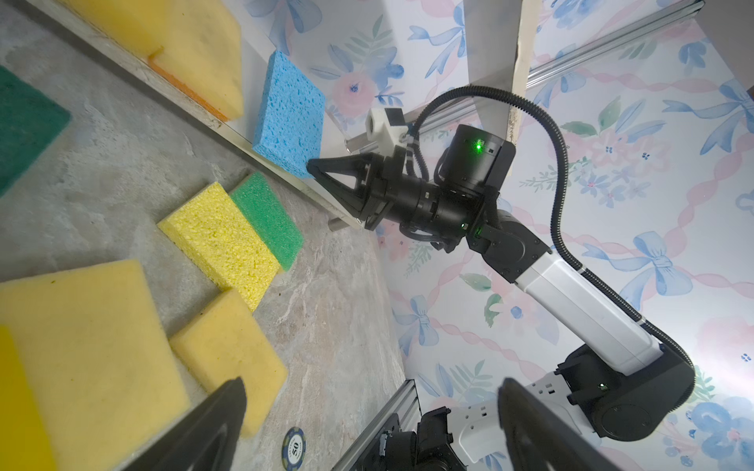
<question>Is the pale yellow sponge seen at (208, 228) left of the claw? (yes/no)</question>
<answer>yes</answer>
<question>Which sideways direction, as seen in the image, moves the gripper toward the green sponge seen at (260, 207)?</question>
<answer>left</answer>
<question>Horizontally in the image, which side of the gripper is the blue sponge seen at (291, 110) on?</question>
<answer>left</answer>
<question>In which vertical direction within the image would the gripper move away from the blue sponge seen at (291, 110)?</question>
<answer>down</answer>
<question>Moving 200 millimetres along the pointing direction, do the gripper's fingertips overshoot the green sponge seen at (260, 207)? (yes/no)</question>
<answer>no</answer>
